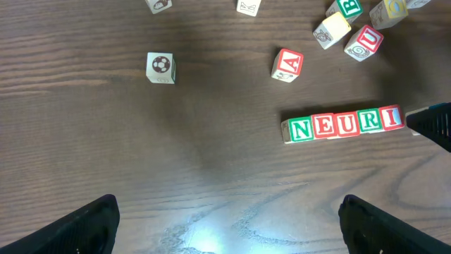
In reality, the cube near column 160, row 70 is 1.3 inches wide.
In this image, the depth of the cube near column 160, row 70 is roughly 10.9 inches.
